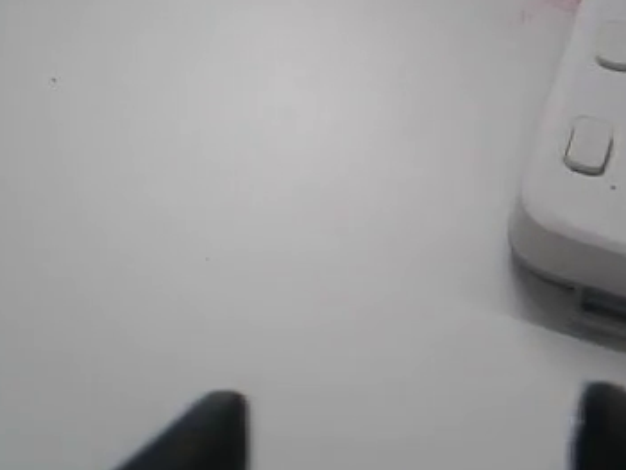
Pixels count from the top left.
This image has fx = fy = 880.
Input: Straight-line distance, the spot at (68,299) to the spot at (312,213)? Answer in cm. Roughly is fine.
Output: Close to 7 centimetres.
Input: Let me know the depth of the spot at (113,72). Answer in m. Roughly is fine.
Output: Roughly 0.30 metres.
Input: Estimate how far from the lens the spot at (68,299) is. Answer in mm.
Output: About 259 millimetres.
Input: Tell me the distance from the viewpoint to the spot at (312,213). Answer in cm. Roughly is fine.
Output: Roughly 27 centimetres from the viewpoint.
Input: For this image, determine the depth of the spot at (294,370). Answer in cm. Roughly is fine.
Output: 24 centimetres from the camera.
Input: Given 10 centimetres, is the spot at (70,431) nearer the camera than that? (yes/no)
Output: No.
